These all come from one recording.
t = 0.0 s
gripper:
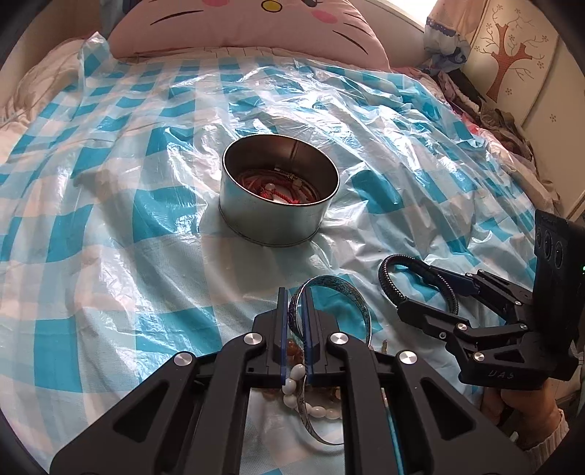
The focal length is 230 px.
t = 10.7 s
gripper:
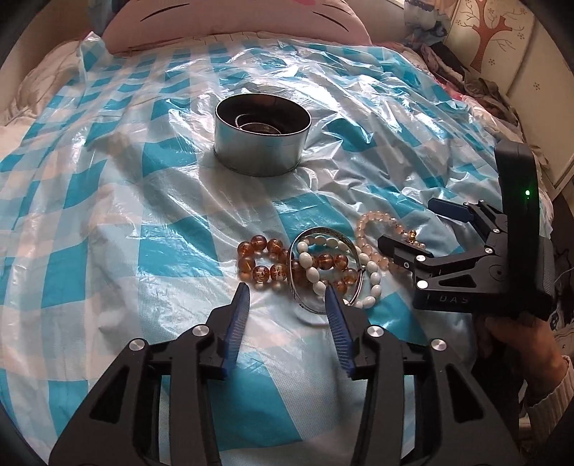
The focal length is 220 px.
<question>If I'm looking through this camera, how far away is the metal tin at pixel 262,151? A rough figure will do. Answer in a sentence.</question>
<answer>The range from the camera to the metal tin at pixel 262,151 is 186 mm.</answer>
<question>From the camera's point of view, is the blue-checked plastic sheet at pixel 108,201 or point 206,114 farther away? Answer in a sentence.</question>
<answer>Of point 206,114 and the blue-checked plastic sheet at pixel 108,201, the one farther from the camera is point 206,114.</answer>
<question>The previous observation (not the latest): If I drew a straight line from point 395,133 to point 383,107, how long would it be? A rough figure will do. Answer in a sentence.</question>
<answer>Measured point to point, point 395,133 and point 383,107 are 203 mm apart.</answer>
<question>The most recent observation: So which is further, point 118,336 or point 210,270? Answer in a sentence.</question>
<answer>Of the pair point 118,336 and point 210,270, the one farther out is point 210,270.</answer>
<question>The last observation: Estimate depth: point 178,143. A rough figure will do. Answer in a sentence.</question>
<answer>The range from the camera to point 178,143 is 199 mm.</answer>
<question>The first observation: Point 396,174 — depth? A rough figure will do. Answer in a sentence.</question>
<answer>The depth of point 396,174 is 248 mm.</answer>
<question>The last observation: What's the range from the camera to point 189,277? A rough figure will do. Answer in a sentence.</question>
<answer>By my estimate, point 189,277 is 125 mm from the camera.</answer>
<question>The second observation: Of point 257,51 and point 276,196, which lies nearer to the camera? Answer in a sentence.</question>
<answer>Of point 257,51 and point 276,196, the lower depth value goes to point 276,196.</answer>
